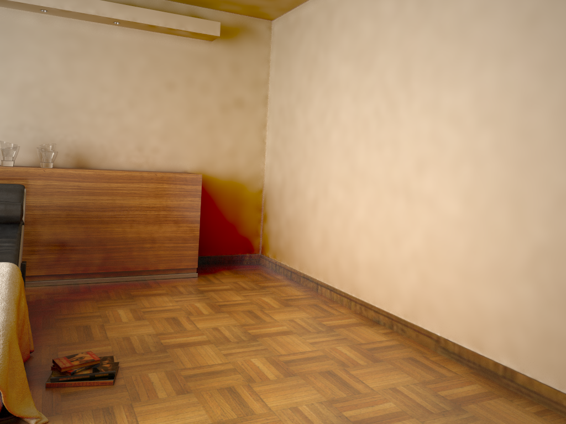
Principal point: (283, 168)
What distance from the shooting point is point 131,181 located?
13.0ft

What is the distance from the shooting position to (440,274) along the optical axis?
2.76 m

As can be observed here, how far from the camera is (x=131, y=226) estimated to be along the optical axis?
157 inches

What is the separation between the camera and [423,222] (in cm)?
290

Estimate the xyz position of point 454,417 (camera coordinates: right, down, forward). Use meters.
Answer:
(0.71, 1.04, 2.03)

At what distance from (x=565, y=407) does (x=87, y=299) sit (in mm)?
2911

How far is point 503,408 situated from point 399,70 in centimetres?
199

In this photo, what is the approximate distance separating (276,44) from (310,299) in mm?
2524

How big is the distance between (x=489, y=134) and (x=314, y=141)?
5.87 ft

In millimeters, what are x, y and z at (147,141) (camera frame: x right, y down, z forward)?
(-1232, -247, 4451)

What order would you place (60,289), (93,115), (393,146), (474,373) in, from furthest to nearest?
(93,115), (60,289), (393,146), (474,373)

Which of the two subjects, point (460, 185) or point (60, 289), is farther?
point (60, 289)

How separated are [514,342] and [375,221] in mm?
1198

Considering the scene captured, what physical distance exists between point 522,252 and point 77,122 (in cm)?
354

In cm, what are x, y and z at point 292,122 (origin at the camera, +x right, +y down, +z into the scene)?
(8, -42, 448)

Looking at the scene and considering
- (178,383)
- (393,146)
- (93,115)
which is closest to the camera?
(178,383)

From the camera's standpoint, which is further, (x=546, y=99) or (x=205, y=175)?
(x=205, y=175)

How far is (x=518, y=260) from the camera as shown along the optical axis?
2318 mm

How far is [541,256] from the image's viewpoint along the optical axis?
221 cm

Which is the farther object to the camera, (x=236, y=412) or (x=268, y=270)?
(x=268, y=270)

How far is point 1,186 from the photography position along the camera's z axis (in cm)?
311

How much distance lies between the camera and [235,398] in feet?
6.87

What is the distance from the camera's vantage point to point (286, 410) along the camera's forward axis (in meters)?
2.01
